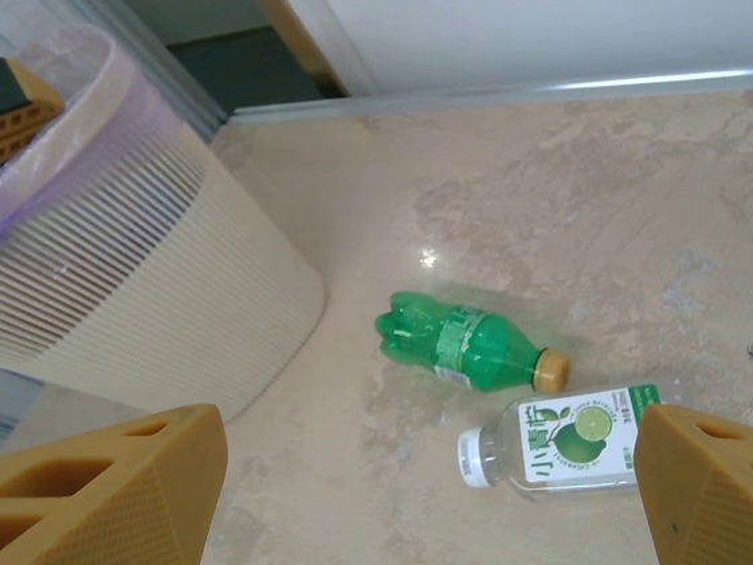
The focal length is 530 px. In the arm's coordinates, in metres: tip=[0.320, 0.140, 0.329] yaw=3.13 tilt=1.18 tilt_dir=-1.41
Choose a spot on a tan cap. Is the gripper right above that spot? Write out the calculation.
Tan cap: pixel (552, 372)
Spot straight below the gripper: below the picture
Error right in the picture ≈ -0.020 m
Error up in the picture ≈ 0.129 m
Picture right, in the arm's axes = (cos(yaw), sin(yaw)) = (cos(3.13), sin(3.13)) = (-1.000, 0.012)
Picture up, in the arm's axes = (-sin(yaw), cos(yaw)) = (-0.012, -1.000)
Move = error right * picture right + error up * picture up = -0.020 * (-1.000, 0.012) + 0.129 * (-0.012, -1.000) = (0.018, -0.129) m
Goal = tip + move = (0.320, 0.140) + (0.018, -0.129) = (0.338, 0.011) m
Distance to move = sqrt(0.018^2 + (-0.129)^2) = 0.130 m
Lined up (within 0.02 m)? 0.130 >= 0.02, so no
